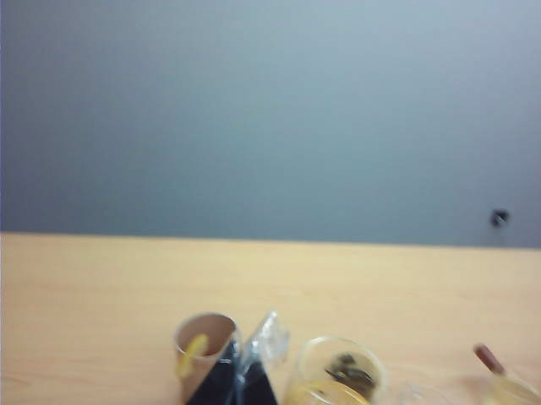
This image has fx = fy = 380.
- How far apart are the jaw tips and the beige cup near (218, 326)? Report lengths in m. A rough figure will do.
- Approximately 0.41m.
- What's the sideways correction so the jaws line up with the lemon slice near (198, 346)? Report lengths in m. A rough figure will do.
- Left: 0.08m.
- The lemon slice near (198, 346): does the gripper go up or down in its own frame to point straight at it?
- Down.
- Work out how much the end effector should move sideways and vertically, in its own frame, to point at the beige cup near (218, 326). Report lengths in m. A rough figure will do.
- Left: 0.07m, then down: 0.29m.
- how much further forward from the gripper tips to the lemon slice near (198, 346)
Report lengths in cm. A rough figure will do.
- Approximately 21cm.
